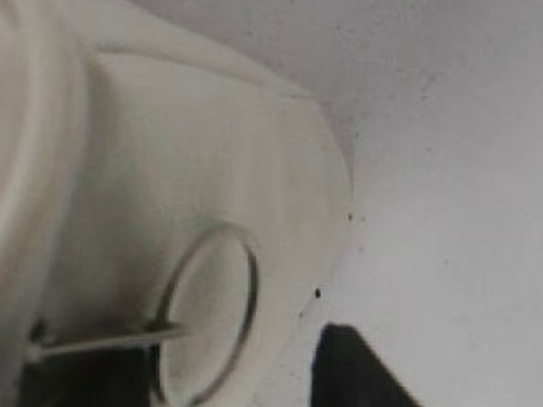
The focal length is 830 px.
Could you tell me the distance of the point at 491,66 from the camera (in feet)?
0.592

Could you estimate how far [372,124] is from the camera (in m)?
0.187

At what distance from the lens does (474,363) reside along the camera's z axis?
0.177 metres

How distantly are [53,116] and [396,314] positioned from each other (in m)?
0.122

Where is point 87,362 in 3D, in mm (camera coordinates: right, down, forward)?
(-23, 20, 101)

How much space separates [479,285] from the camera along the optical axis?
17.8cm

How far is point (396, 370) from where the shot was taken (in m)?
0.182

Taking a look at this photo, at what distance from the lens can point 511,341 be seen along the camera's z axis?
0.176 metres

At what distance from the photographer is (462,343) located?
0.178m

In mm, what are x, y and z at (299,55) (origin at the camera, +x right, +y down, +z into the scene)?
(6, -34, 192)

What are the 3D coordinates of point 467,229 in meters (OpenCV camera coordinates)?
(0.042, 0.006, 0.180)

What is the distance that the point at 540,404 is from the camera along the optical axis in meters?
0.173

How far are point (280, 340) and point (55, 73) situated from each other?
0.375 feet

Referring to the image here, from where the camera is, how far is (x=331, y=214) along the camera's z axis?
0.181 meters

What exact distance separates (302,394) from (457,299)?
0.040 m
